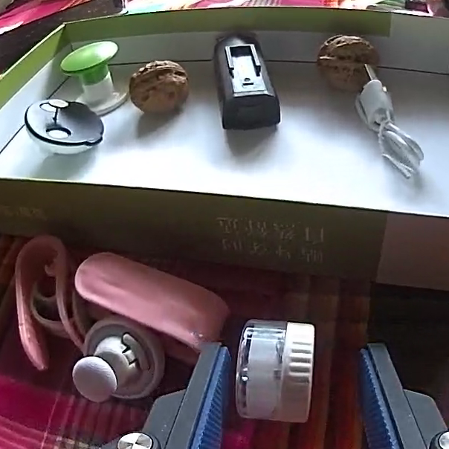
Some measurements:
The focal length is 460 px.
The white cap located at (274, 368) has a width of 2 cm.
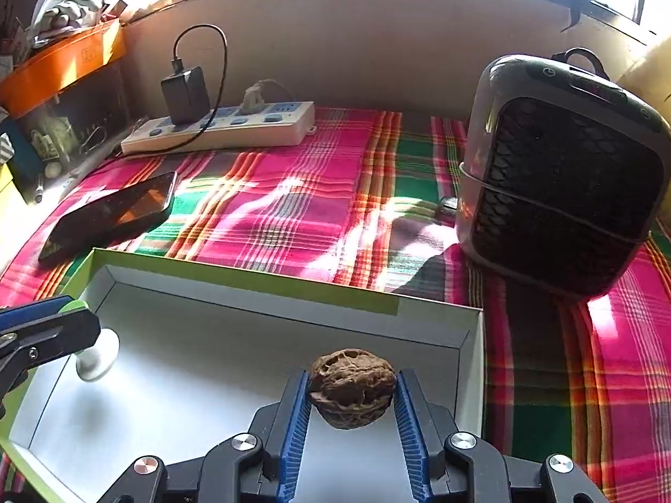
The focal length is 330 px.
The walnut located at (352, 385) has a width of 3 cm.
